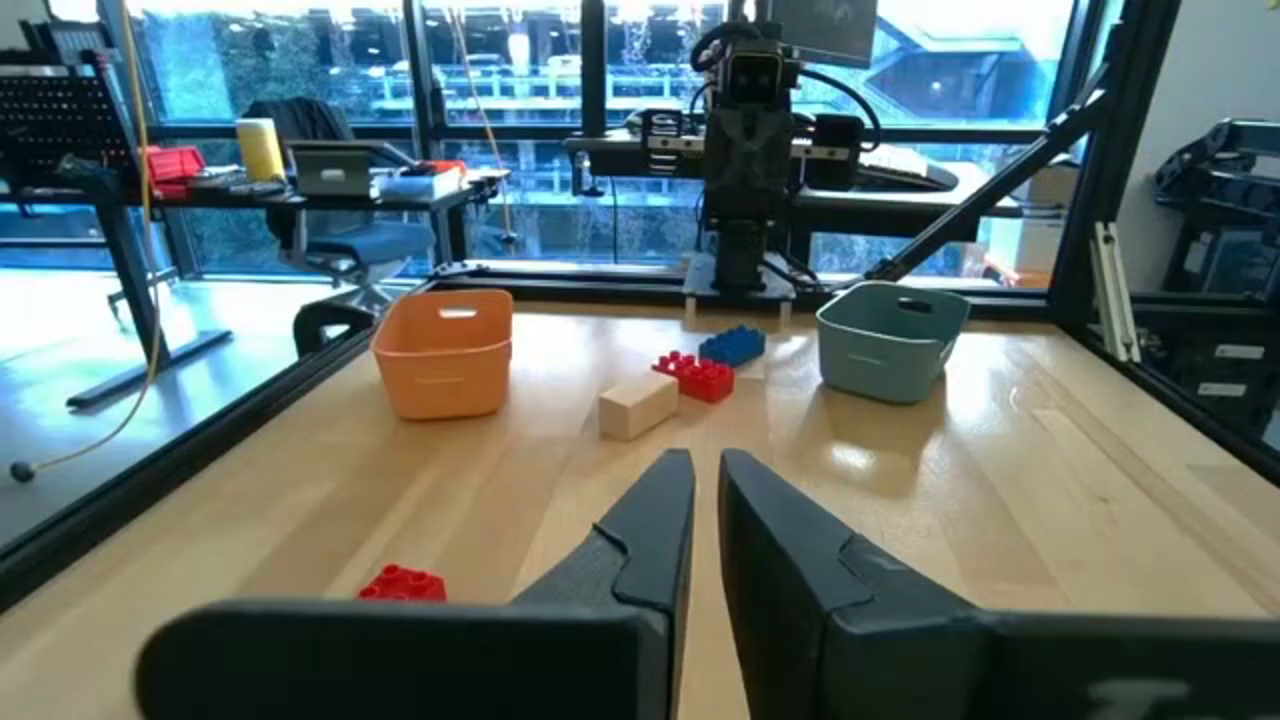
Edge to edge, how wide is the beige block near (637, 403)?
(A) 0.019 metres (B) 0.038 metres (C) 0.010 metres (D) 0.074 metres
(B)
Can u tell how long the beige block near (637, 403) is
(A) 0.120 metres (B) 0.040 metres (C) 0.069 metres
(C)
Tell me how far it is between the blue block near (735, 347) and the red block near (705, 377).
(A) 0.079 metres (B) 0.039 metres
(A)
